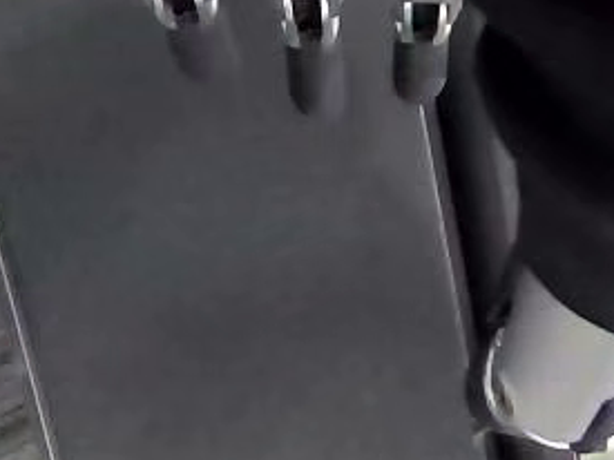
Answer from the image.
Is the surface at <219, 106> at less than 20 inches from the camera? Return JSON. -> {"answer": true}
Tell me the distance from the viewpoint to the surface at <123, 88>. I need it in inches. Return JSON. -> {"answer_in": 14.3}
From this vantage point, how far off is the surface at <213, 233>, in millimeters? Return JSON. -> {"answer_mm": 354}
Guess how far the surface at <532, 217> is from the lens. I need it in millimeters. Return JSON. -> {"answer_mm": 86}
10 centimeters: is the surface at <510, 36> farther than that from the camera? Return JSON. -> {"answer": false}
